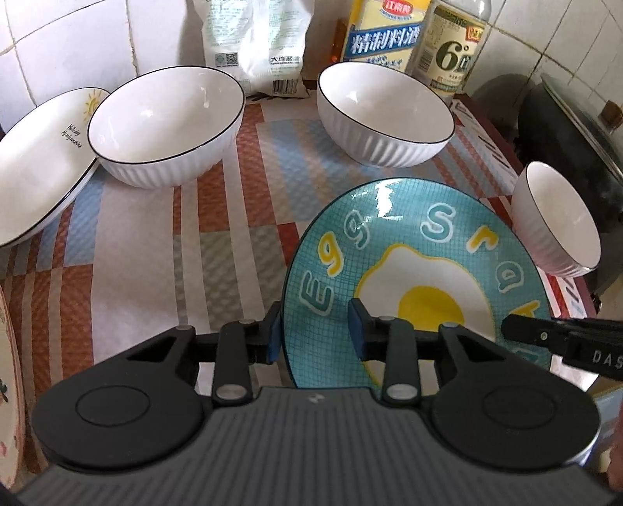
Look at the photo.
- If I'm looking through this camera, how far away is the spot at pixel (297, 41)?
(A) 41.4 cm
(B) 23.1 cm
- B
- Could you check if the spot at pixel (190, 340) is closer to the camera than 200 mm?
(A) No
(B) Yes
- B
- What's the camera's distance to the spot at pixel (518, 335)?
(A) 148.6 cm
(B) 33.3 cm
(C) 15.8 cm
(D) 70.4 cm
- C
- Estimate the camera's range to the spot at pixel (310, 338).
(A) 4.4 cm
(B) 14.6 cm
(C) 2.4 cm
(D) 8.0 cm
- B
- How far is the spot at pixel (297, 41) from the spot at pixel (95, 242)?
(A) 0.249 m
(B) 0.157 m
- A
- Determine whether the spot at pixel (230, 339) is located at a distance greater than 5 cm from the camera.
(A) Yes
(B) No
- A
